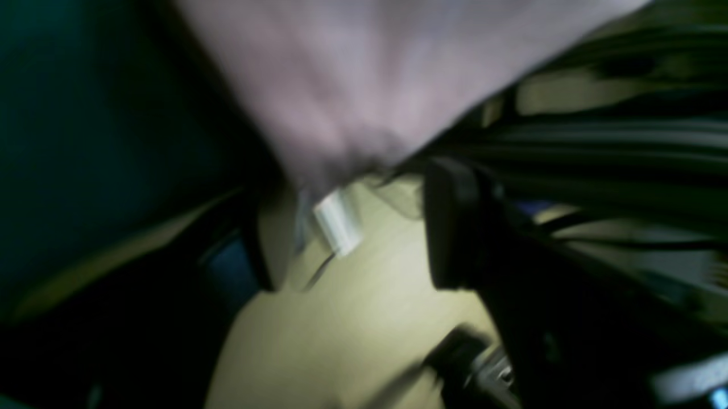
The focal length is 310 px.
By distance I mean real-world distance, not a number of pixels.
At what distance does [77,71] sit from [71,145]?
1.7cm

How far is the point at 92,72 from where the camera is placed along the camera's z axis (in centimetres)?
7.2

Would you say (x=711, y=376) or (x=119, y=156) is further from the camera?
(x=119, y=156)

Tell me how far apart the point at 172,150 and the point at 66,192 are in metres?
0.03

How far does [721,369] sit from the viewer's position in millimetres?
41

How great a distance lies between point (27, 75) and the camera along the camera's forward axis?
0.07 metres

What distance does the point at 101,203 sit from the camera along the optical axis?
0.08 m

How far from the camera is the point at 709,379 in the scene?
0.04 m

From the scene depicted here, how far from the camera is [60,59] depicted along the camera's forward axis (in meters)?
0.07

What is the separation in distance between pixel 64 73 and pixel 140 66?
1.5 centimetres

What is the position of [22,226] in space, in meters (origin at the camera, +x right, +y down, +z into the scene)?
(-0.084, 0.005, 0.073)

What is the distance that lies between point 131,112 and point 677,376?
0.12 meters

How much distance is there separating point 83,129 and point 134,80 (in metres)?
0.02

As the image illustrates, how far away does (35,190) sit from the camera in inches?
2.86

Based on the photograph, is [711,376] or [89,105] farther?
[89,105]

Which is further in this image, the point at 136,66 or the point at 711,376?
the point at 136,66

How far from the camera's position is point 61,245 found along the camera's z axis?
0.08m

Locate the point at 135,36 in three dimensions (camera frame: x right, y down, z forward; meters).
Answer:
(-0.057, -0.042, 0.074)

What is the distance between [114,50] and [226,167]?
37mm

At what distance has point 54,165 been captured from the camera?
7.3 cm

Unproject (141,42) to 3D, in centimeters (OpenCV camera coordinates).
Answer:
(-5.6, -4.1, 7.5)
